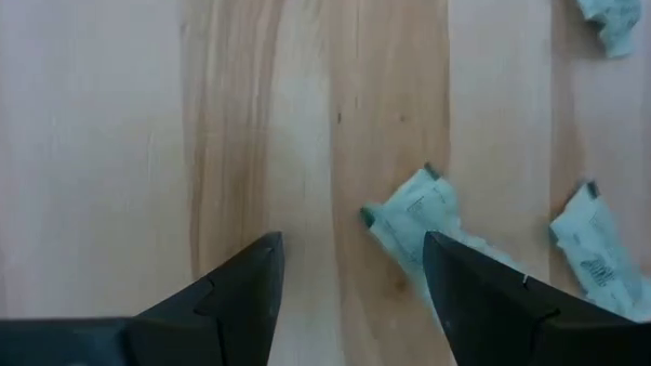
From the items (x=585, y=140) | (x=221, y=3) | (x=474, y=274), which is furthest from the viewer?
(x=585, y=140)

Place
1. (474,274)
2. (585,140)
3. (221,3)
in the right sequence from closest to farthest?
(474,274) < (221,3) < (585,140)

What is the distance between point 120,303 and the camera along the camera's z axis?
97 mm

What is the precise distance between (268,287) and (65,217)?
0.192 ft

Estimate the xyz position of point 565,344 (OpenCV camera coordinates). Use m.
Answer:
(0.036, 0.025, 0.053)

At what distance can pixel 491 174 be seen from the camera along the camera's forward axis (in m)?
0.126

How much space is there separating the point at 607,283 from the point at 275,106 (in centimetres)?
13.8

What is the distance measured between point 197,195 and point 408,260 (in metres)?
0.068

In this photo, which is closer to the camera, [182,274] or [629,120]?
[182,274]

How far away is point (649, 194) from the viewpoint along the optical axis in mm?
147

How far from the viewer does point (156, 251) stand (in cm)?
9.9

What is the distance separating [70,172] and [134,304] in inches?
1.58

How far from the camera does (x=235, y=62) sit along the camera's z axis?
10.2cm

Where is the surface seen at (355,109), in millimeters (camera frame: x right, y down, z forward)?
(9, -23, 112)

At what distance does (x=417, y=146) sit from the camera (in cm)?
11.8

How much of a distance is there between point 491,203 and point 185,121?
10.7cm

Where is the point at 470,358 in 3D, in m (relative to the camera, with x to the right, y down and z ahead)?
(0.033, 0.040, 0.080)

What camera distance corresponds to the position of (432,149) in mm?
120

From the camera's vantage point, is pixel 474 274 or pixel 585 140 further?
pixel 585 140

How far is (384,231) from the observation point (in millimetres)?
109

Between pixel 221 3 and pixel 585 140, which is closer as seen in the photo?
pixel 221 3

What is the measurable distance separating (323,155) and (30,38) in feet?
0.273

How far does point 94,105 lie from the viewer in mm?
93
